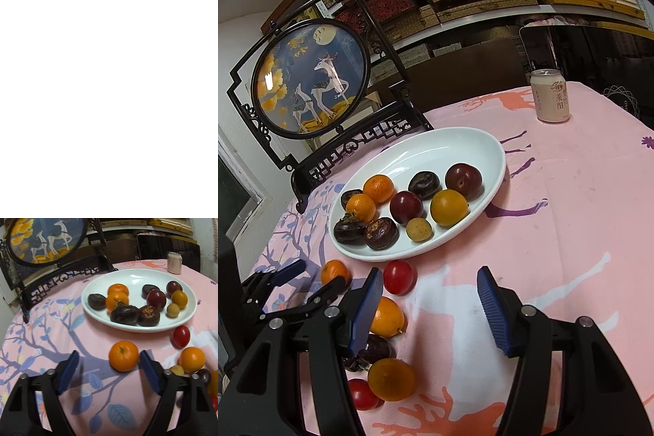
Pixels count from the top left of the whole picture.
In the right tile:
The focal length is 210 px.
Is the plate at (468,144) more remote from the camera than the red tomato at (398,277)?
Yep
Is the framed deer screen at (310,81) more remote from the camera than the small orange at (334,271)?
Yep
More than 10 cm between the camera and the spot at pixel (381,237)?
Yep
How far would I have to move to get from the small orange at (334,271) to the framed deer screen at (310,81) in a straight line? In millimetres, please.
421 mm
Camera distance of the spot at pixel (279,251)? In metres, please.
0.371 m
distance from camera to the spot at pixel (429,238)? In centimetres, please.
21.3 cm
